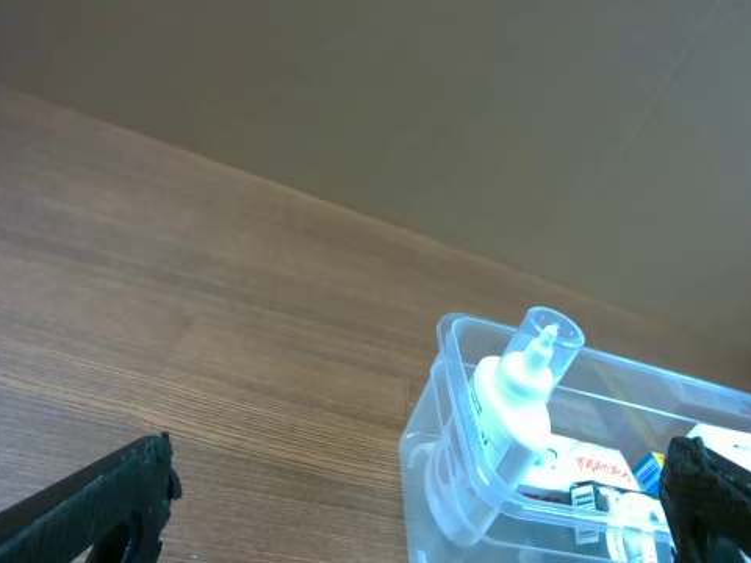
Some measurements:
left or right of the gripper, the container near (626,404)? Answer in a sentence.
Measured against the claw, the container near (626,404) lies right.
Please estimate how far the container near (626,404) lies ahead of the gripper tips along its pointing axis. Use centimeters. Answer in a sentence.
Along the gripper's pointing direction, the container near (626,404) lies ahead of the fingertips by 22.2 cm.
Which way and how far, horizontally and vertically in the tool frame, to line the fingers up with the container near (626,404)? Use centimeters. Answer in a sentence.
The sideways and vertical offset from the gripper's axis to the container near (626,404) is 15.1 cm right and 16.9 cm down.
